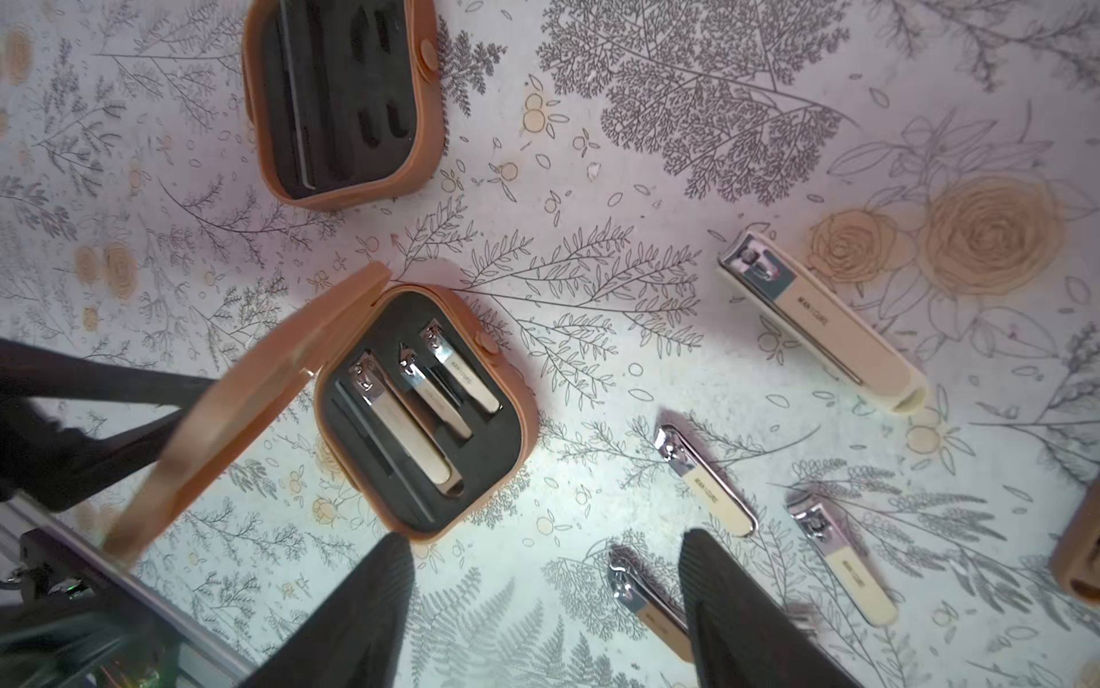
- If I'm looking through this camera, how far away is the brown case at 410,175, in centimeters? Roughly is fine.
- Looks like 19 cm.
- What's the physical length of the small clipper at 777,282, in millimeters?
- 89 mm.
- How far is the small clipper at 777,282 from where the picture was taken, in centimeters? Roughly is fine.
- Around 15 cm.
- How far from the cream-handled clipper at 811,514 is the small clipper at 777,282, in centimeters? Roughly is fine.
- Estimated: 9 cm.
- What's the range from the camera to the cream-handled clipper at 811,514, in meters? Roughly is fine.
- Somewhere near 0.16 m.
